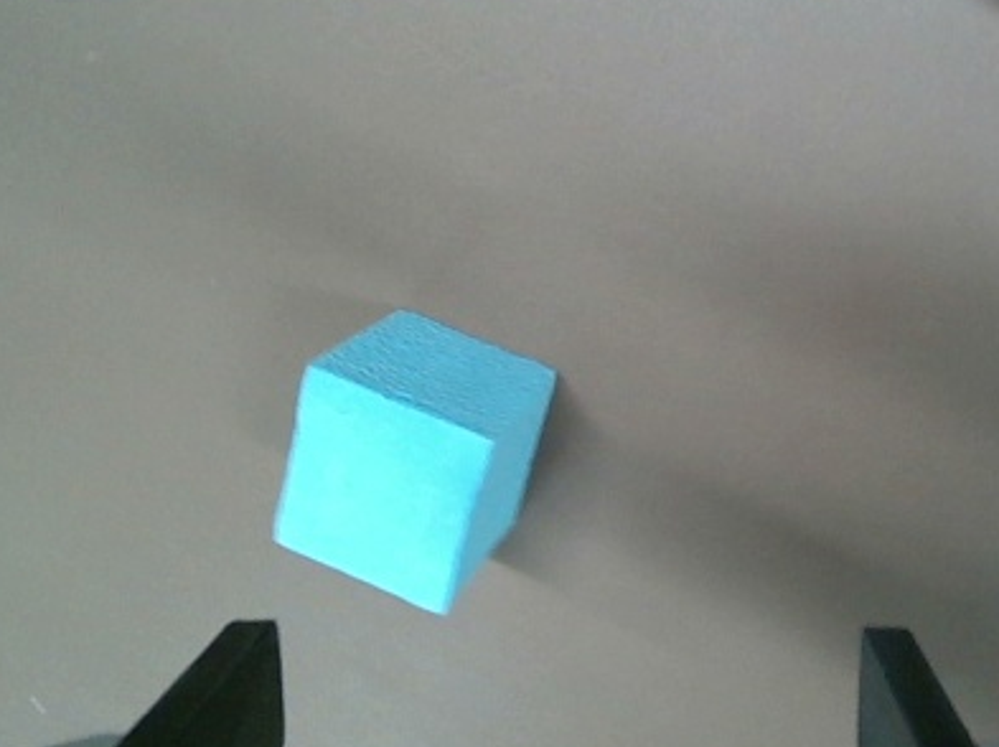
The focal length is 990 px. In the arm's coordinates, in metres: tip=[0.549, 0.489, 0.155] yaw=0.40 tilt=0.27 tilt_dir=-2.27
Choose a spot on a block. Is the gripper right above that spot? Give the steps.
Block: at (410, 461)
Where the gripper would land: (726, 359)
Gap right in the picture ≈ -0.084 m
Gap up in the picture ≈ -0.018 m
Picture right, in the arm's axes = (cos(yaw), sin(yaw)) = (cos(0.40), sin(0.40)) = (0.921, 0.389)
Picture up, in the arm's axes = (-sin(yaw), cos(yaw)) = (-0.389, 0.921)
Move = gap right × picture right + gap up × picture up = -0.084 × (0.921, 0.389) + (-0.018) × (-0.389, 0.921) = (-0.070, -0.049) m
New position = tip + move = (0.549, 0.489) + (-0.070, -0.049) = (0.479, 0.440) m
Length of the move = √((-0.070)² + (-0.049)²) = 0.085 m
Lined up (within 0.02 m)? 0.085 ≥ 0.02, so no
